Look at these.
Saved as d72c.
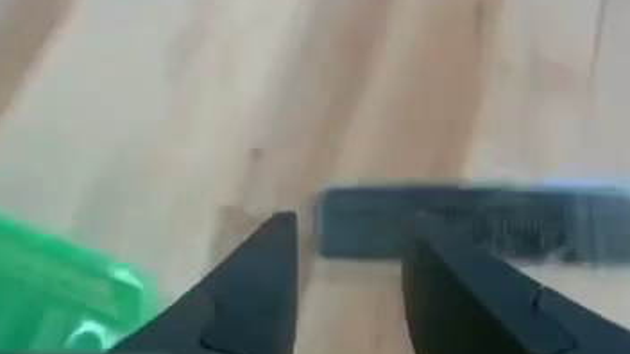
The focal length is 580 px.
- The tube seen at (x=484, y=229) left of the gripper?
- Nope.
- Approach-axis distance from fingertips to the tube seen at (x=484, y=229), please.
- 4.1 inches.
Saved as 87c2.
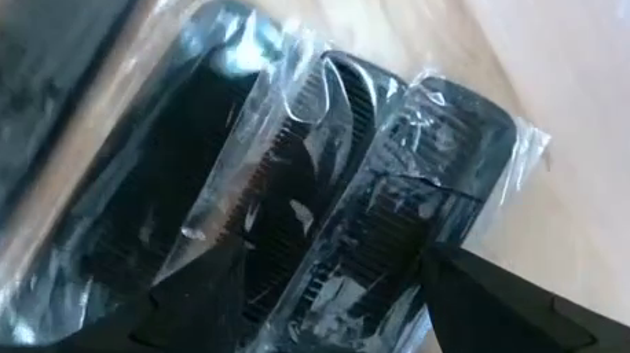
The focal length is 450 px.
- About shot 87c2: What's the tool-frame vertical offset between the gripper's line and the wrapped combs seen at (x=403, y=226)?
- 0.4 inches up.
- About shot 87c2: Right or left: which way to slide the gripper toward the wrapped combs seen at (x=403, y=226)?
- Right.
